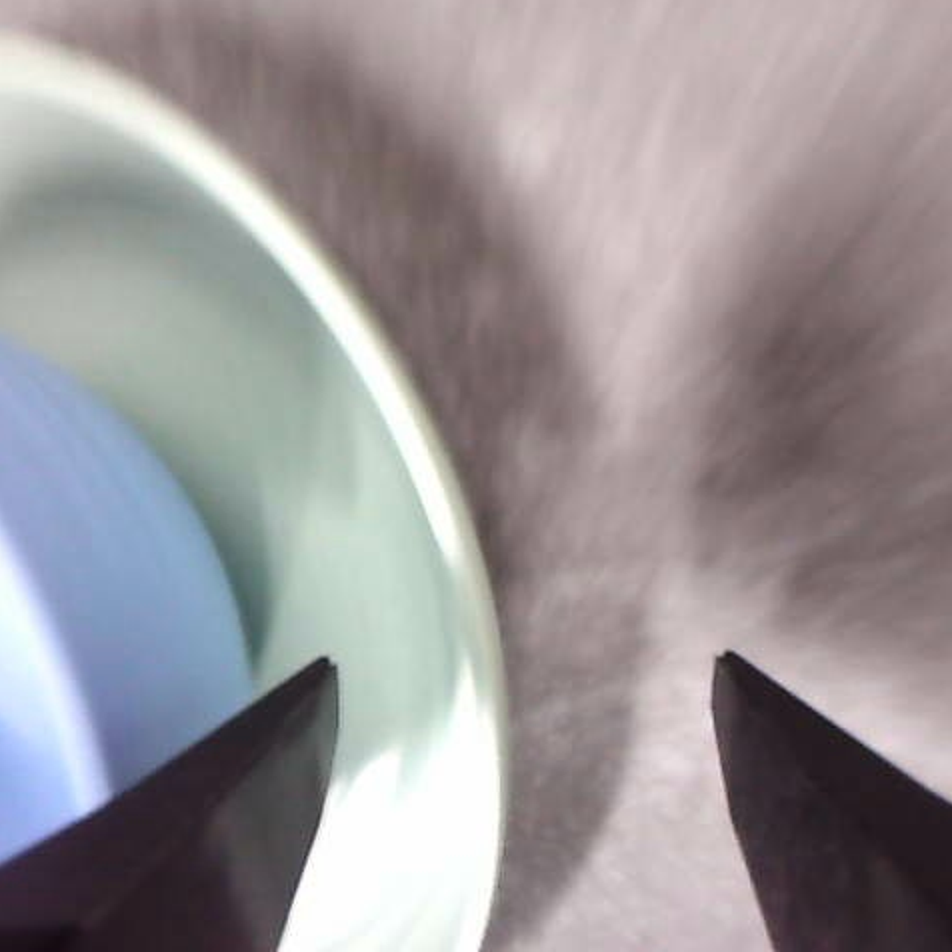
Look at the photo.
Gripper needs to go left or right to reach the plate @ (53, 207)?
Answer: Left, no doubt.
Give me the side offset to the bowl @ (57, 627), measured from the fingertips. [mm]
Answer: Approximately 57 millimetres left.
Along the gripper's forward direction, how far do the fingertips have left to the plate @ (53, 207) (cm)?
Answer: The plate @ (53, 207): 7.2 centimetres.
